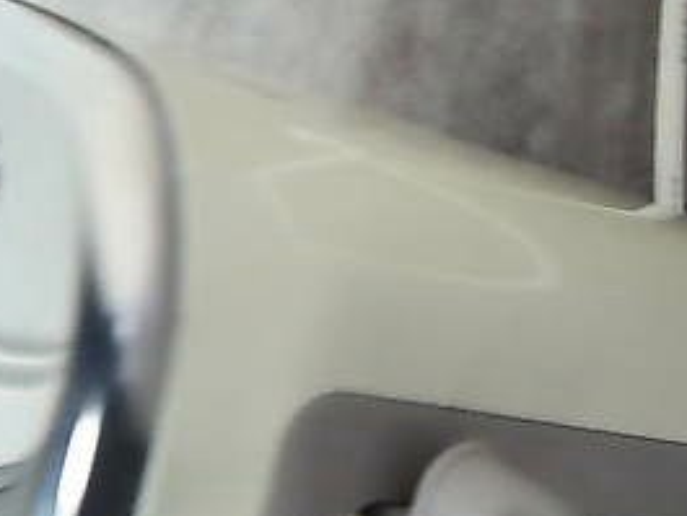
Operator: Check: the point at (382, 162) nearer than 14 in to camera? Return a boolean.
Robot: true
Operator: Tell me the distance between the point at (382, 162) and the point at (291, 283). [inches]
Robot: 1.3 in
Operator: What is the depth value of the point at (268, 348)? [inches]
Robot: 5.9 in
Operator: What's the distance to the point at (99, 143) from the camera position? [inches]
Robot: 6.1 in
Operator: Is the separation between the point at (312, 480) and the camera under 2.6 in? Return a boolean.
Robot: false
Operator: For this image, determine the depth of the point at (465, 488). [inches]
Robot: 5.7 in
Operator: The point at (382, 286) is how far from the camera? [inches]
Robot: 6.3 in
